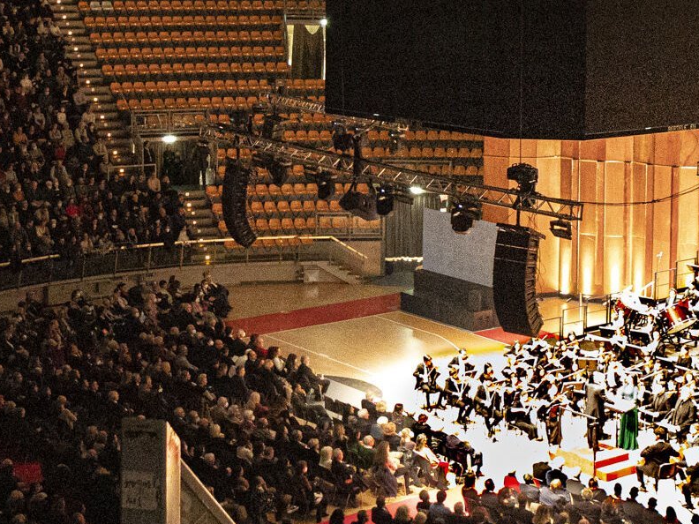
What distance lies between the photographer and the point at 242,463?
18.9 meters

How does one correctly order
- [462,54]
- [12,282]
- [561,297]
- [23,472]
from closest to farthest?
[462,54]
[23,472]
[12,282]
[561,297]

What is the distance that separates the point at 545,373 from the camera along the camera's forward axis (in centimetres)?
2302

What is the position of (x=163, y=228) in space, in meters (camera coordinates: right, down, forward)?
(-3.27, -0.60, 30.54)

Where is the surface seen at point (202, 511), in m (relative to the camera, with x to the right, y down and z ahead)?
(-0.58, 0.98, 6.90)

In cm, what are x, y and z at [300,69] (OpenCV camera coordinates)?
(-100, -395, 3535)

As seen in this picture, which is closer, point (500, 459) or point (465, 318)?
point (500, 459)

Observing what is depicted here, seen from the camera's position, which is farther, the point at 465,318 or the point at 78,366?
the point at 465,318

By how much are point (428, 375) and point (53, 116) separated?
36.7 ft

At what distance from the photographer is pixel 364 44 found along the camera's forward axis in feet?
49.7

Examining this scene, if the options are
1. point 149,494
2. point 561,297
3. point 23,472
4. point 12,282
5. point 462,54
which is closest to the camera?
point 149,494

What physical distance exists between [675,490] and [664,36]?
8.72 meters

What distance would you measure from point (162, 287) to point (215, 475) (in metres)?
7.71

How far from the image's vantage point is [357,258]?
108ft

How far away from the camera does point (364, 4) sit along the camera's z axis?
49.5ft

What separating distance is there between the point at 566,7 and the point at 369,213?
12.5 meters

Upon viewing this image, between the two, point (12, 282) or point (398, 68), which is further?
point (12, 282)

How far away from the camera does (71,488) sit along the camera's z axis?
1807 cm

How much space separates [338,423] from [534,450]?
318 cm

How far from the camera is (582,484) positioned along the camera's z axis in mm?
19862

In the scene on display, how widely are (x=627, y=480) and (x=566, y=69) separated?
9.35m

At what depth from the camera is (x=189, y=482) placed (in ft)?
22.6

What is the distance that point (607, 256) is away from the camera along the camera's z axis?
1318 inches
